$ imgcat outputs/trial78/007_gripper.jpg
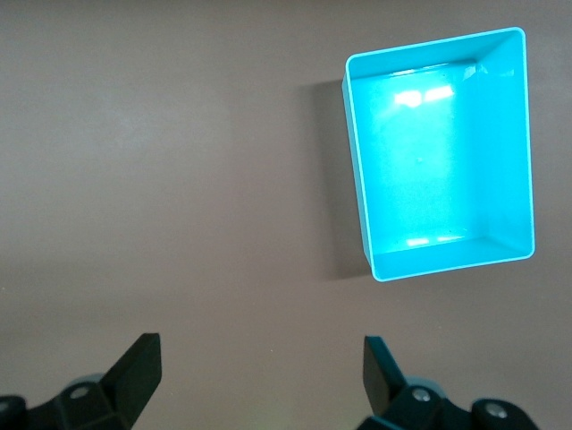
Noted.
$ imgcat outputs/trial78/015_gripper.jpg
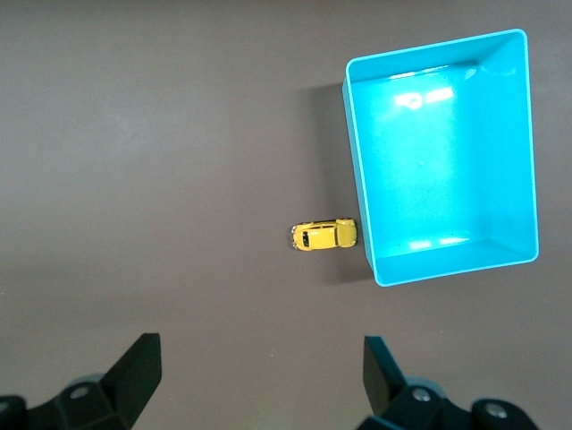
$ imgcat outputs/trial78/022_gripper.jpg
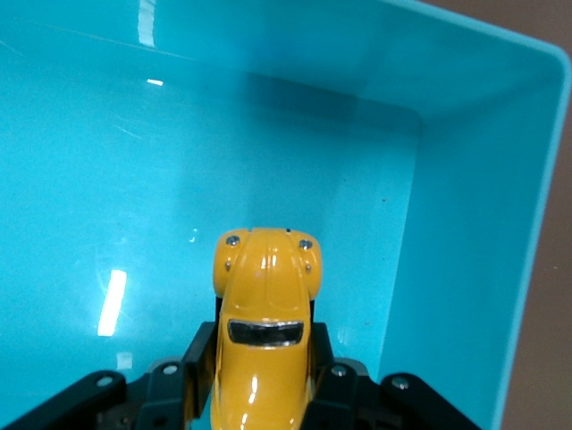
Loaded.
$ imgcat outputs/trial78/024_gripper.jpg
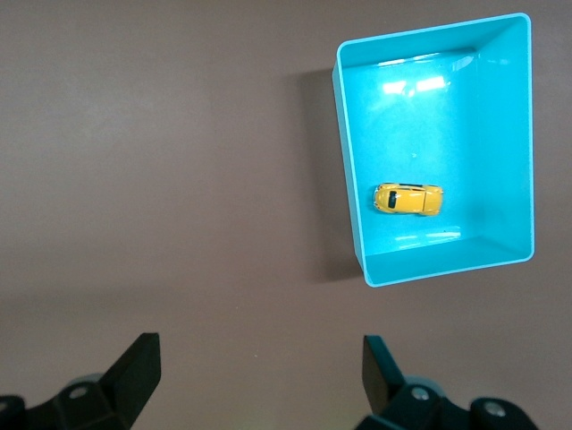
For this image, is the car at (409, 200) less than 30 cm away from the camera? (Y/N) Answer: N
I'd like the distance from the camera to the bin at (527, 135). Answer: About 45.8 cm
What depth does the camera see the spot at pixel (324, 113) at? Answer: About 53.6 cm
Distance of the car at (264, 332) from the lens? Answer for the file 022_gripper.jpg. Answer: About 13.1 cm
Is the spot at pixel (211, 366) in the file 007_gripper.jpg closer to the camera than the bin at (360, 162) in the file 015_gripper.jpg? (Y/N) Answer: N
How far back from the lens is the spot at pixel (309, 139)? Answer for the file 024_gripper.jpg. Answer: About 54.3 cm
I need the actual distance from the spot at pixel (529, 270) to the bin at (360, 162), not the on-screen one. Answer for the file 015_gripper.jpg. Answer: About 38.8 cm
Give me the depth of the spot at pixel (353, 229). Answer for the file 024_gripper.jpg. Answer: About 55.3 cm
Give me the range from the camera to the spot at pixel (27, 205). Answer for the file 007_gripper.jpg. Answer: About 59.8 cm
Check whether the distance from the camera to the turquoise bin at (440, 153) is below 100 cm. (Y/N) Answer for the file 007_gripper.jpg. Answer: Y
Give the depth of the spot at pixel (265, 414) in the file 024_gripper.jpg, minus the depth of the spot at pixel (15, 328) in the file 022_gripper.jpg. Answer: 41.6 cm
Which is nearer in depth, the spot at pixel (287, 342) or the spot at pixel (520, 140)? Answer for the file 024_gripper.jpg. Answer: The spot at pixel (520, 140)
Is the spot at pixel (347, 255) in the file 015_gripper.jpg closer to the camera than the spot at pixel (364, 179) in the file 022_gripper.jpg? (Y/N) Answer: N
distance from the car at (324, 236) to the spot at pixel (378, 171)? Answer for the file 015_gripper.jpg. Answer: About 14.4 cm
